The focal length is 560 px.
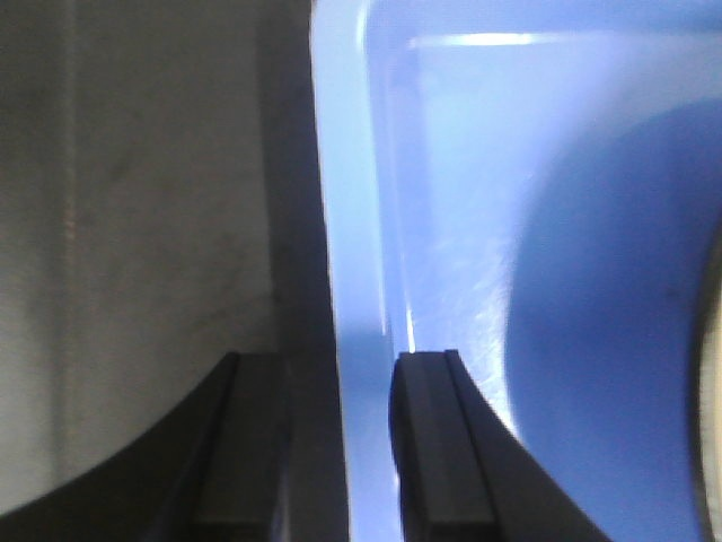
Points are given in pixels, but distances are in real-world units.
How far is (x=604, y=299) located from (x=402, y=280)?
6.4cm

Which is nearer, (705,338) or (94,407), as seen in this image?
(705,338)

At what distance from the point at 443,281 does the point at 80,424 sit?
0.12m

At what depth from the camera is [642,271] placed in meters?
0.19

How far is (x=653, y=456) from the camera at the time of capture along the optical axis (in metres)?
0.19

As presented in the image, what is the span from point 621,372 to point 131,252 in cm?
15.8

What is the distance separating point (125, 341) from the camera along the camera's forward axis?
0.566 feet

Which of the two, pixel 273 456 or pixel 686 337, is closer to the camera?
pixel 273 456

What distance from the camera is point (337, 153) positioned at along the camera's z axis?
0.14 meters

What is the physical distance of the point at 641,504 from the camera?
185 mm

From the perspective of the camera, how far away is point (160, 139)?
17.7 cm

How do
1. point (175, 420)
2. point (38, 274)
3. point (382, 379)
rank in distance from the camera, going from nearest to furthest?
point (175, 420) < point (382, 379) < point (38, 274)

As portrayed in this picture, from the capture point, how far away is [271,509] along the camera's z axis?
0.242 ft

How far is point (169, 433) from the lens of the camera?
0.254 feet

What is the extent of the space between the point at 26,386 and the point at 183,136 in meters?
0.09

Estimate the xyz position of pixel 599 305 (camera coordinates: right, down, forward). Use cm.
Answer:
(7.9, 1.8, 17.7)

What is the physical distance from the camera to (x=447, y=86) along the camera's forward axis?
0.18 metres

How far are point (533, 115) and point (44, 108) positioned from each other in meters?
0.15

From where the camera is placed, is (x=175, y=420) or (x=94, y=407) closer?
(x=175, y=420)

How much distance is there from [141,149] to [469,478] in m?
0.14

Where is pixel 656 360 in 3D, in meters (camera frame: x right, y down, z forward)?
(0.100, 0.036, 0.182)

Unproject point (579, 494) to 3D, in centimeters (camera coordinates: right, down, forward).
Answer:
(7.7, 8.1, 18.6)

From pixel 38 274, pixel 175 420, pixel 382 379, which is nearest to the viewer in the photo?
pixel 175 420
